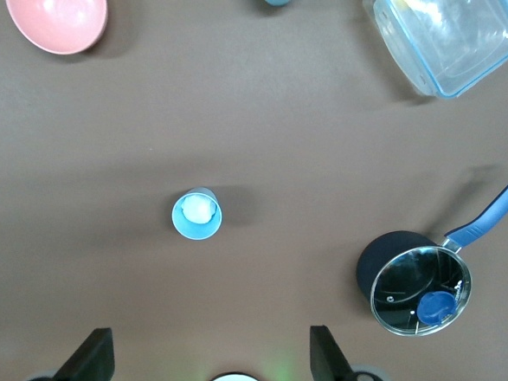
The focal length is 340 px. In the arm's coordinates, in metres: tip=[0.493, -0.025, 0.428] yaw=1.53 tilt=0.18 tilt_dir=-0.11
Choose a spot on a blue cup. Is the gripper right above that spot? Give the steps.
Blue cup: pixel (191, 229)
Spot straight below the gripper: (229, 171)
Offset right in the picture ≈ -0.064 m
Offset up in the picture ≈ -0.094 m
Picture right, in the arm's axes = (cos(yaw), sin(yaw)) = (cos(1.53), sin(1.53)) = (0.041, 0.999)
Picture up, in the arm's axes = (-sin(yaw), cos(yaw)) = (-0.999, 0.041)
Move = offset right * picture right + offset up * picture up = -0.064 * (0.041, 0.999) + (-0.094) * (-0.999, 0.041) = (0.091, -0.068) m
New position = tip + move = (0.493, -0.025) + (0.091, -0.068) = (0.584, -0.093) m
Length of the move = sqrt(0.091^2 + (-0.068)^2) = 0.114 m
Lined up (within 0.02 m)? 0.114 >= 0.02, so no
